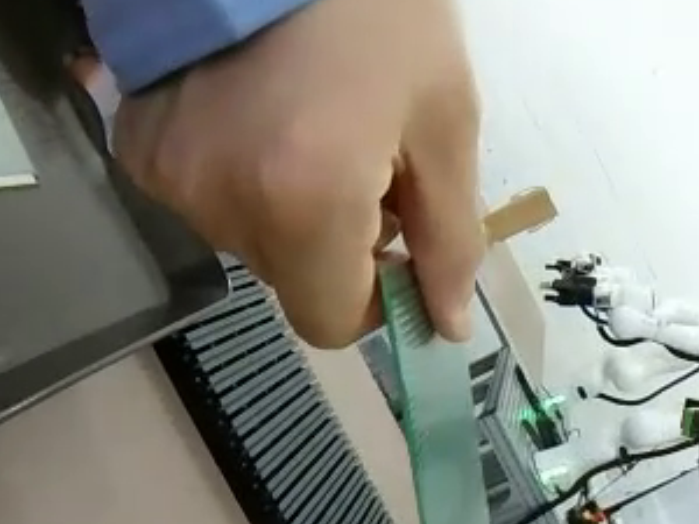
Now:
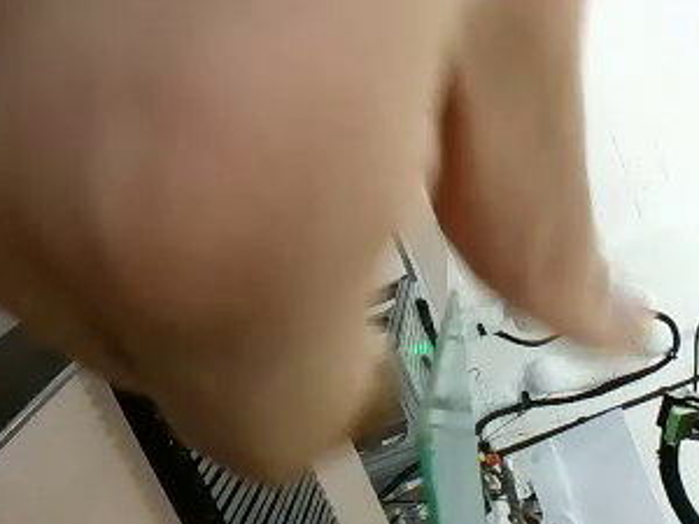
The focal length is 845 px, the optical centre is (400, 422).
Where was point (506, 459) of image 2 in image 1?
[612, 517]
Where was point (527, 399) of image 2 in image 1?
[625, 454]
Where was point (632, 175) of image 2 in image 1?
out of view
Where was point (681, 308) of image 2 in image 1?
out of view
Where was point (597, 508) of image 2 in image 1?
out of view
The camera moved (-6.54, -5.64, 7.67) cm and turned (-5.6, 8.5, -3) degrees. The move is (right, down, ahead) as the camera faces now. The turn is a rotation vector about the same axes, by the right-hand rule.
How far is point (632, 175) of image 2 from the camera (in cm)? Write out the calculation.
In image 1: out of view, so can't triangulate
Depth ≈ 391.7 cm
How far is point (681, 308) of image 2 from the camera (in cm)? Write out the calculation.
In image 1: out of view, so can't triangulate
Depth ≈ 419.5 cm
